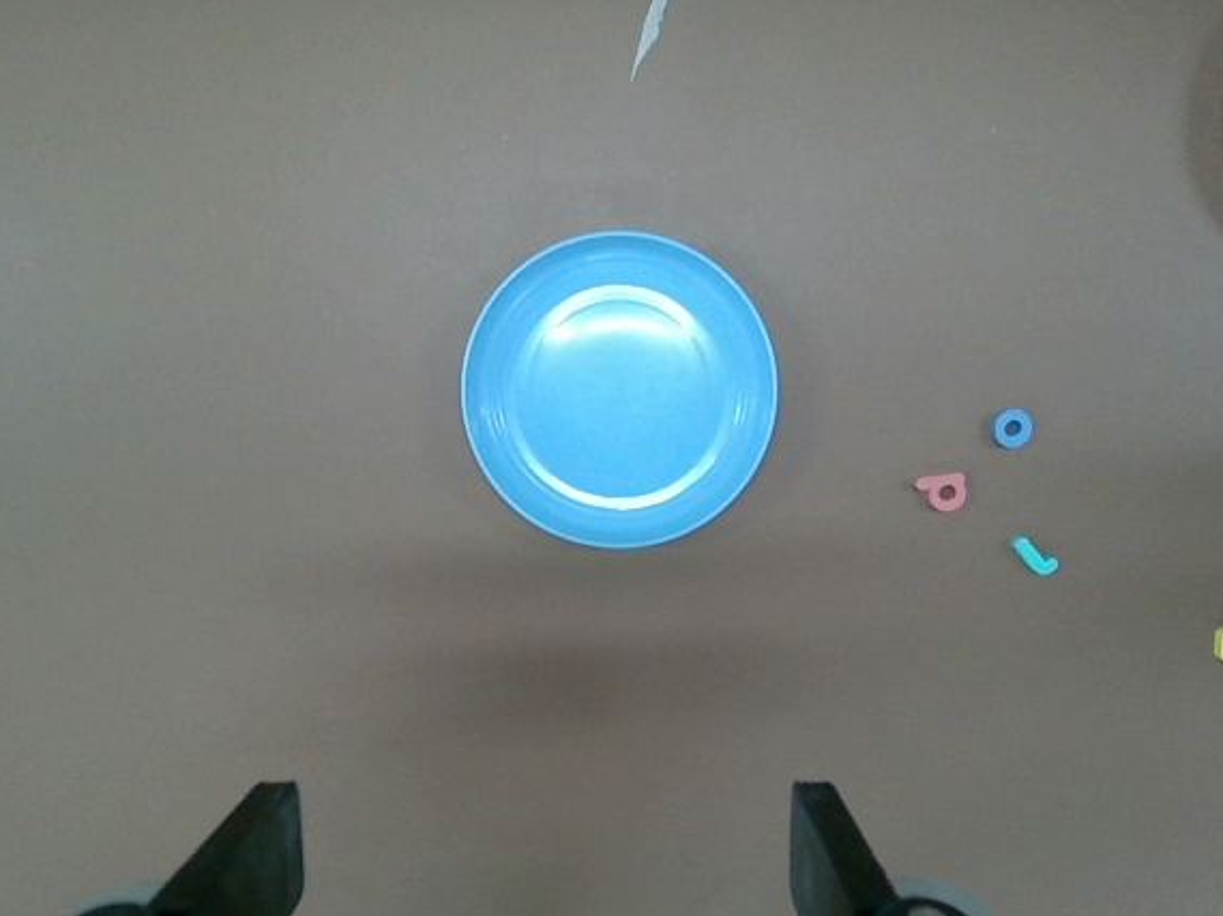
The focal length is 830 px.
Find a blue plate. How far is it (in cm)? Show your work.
Pixel: (621, 359)
Edge pixels: (619, 232), (619, 548)
Size in pixels = 548 - 232 = 316 px
Actual size ~ 19.7 cm
Depth = focal length * actual size / size in pixels = 830 * 19.7 / 316 = 51.7 cm
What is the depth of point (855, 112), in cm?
51.9
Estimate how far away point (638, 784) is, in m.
0.58
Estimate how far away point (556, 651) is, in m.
0.57
